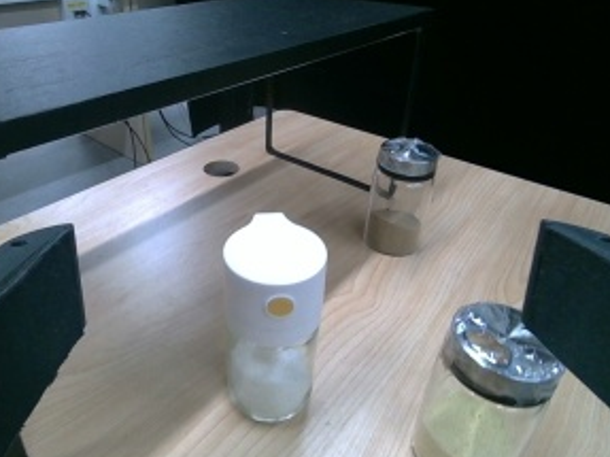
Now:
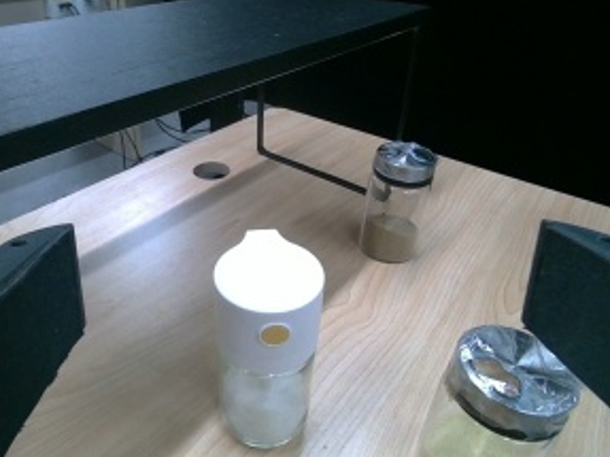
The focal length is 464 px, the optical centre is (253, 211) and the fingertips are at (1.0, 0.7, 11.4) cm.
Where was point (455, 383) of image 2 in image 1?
[450, 354]
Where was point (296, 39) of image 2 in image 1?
[303, 36]
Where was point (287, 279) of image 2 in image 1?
[293, 255]
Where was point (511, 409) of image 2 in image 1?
[501, 375]
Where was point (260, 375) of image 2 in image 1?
[267, 348]
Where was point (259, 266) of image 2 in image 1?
[267, 243]
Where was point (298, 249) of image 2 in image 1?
[303, 230]
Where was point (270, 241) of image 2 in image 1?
[277, 223]
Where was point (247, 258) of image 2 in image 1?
[255, 237]
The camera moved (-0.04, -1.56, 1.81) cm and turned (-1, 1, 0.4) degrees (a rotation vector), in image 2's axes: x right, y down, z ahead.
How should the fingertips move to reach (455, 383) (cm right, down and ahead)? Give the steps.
In image 1: (450, 354)
Lens distortion: small
Corrected for the turn = (450, 354) rotated by (1, -1, -0.4) degrees = (440, 343)
Parallax in y = 343 - 383 = -40 px
Pixels from centre = 343 - 211 = 132 px
Depth = (focal length * move down - pixels from centre * move ahead) / parallax = (464 * (-1.56) - 132 * 1.81) / (-40) = (-723.84 - 238.92) / (-40) = -962.76 / (-40) = 24.1 cm
Right of the camera = (x - centre x) * depth / focal length = (455 - 253) * 24.1 / 464 = 10.5 cm
Down from the camera = (y - centre y) * depth / focal length = (383 - 211) * 24.1 / 464 = 8.9 cm
From the fingertips = (right, down, depth) - fingertips = (10.5, 8.9, 24.1) - (1.0, 0.7, 11.4) = (9.5, 8.2, 12.7) cm
If I closed now, would that point be between the fingertips? no
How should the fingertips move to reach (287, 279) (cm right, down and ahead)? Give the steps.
In image 1: (293, 255)
Lens distortion: small
Corrected for the turn = (293, 255) rotated by (1, -1, -0.4) degrees = (285, 247)
Parallax in y = 247 - 279 = -32 px
Pixels from centre = 247 - 211 = 36 px
Depth = (focal length * move down - pixels from centre * move ahead) / parallax = (464 * (-1.56) - 36 * 1.81) / (-32) = (-723.84 - 65.16) / (-32) = -789 / (-32) = 24.7 cm
Right of the camera = (x - centre x) * depth / focal length = (287 - 253) * 24.7 / 464 = 1.8 cm
Down from the camera = (y - centre y) * depth / focal length = (279 - 211) * 24.7 / 464 = 3.6 cm
From the fingertips = (right, down, depth) - fingertips = (1.8, 3.6, 24.7) - (1.0, 0.7, 11.4) = (0.8, 2.9, 13.3) cm
If I closed now, would that point be between the fingertips? no
